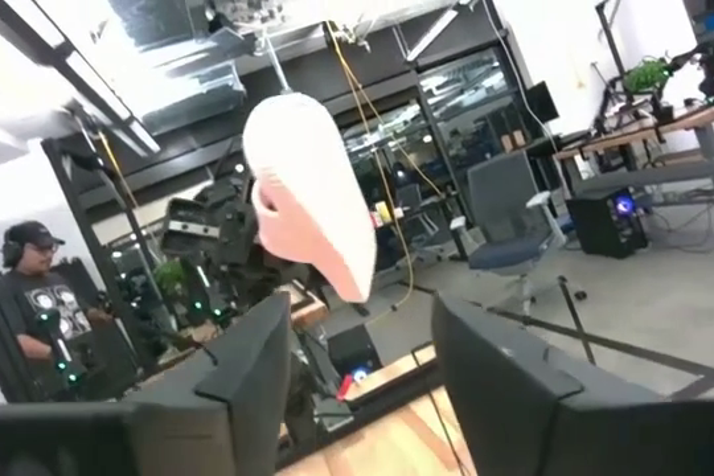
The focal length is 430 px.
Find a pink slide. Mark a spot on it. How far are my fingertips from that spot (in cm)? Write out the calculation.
Where the fingertips would meet: at (372, 307), depth ≈ 10.9 cm
Pink slide: at (316, 229), depth ≈ 30.4 cm
Ahead = object depth - fingertip depth = 30.4 - 10.9 = 19.5 cm
Right of the fingertips ≈ -2.0 cm
Down from the fingertips ≈ -2.1 cm
Straight-line distance = √(ahead² + right² + down²) = √(19.5² + (-2.0)² + (-2.1)²) = 19.7 cm
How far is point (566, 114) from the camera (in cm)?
409.7
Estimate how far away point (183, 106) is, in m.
4.384
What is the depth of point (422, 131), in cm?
500.8
